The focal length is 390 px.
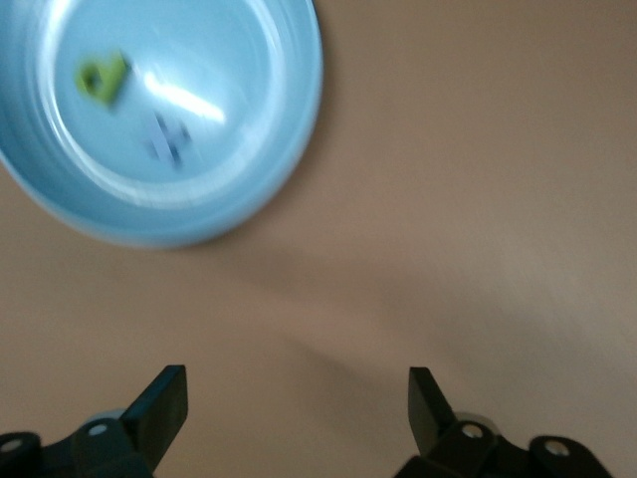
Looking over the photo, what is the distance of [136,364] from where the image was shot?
259mm

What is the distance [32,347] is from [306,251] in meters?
0.198

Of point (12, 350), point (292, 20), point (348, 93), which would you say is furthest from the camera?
point (12, 350)

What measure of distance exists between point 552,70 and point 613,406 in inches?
8.63

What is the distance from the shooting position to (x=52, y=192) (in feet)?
0.745

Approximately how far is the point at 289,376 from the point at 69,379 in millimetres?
151

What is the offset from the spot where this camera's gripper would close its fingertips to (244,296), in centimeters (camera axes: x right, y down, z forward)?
(-4.0, -2.8, 8.7)

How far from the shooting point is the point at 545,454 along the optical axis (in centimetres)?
9.4

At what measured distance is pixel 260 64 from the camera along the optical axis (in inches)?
8.93

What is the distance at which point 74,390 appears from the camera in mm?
262

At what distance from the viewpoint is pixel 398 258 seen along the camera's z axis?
245 millimetres

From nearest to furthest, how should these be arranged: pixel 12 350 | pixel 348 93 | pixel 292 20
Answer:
pixel 292 20 < pixel 348 93 < pixel 12 350

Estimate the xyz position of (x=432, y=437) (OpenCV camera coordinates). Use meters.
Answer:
(0.034, 0.059, 0.117)

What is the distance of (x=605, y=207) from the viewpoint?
0.780 ft

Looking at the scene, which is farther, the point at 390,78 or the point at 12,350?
the point at 12,350

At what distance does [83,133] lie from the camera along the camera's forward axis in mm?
234

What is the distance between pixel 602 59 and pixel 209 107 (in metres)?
0.237

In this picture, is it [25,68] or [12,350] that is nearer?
[25,68]

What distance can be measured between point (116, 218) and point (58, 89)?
87 millimetres

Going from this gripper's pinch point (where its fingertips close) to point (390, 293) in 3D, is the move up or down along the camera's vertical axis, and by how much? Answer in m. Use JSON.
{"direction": "up", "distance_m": 0.030}

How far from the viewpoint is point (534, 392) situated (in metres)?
0.253

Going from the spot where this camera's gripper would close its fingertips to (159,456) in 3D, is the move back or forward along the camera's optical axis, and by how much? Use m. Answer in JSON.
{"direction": "back", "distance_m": 0.038}

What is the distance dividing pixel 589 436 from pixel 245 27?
0.340 m

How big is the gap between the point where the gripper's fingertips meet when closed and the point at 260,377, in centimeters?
10.2

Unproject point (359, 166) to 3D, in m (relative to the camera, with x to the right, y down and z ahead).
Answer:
(0.024, -0.047, 0.240)

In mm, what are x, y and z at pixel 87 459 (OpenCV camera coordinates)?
(-56, 52, 92)
